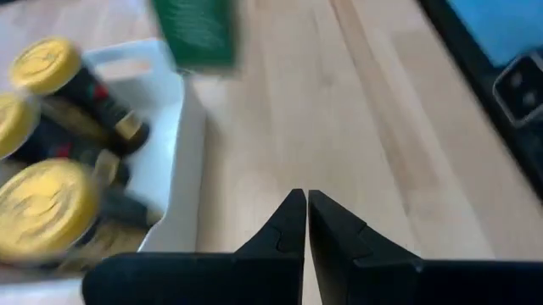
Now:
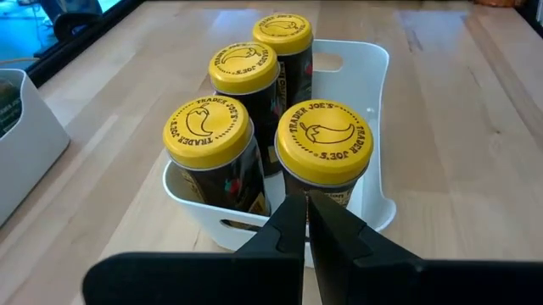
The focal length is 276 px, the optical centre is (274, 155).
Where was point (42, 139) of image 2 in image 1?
out of view
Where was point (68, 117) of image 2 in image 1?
out of view
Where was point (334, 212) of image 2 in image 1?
on the gripper
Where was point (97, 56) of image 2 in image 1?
out of view
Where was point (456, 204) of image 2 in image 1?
[284, 176]
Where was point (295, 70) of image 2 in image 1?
[80, 98]
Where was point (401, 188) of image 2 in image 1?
[236, 174]
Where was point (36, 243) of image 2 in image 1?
out of view
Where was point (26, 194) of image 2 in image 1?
out of view
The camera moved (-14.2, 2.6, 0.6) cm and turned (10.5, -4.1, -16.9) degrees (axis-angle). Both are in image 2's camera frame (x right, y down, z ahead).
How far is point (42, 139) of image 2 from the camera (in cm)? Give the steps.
Same point in image 1: out of view, so can't triangulate
Depth by eye: about 27.6 cm
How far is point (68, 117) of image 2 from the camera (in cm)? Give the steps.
Same point in image 1: out of view, so can't triangulate
Depth by eye: about 34.6 cm
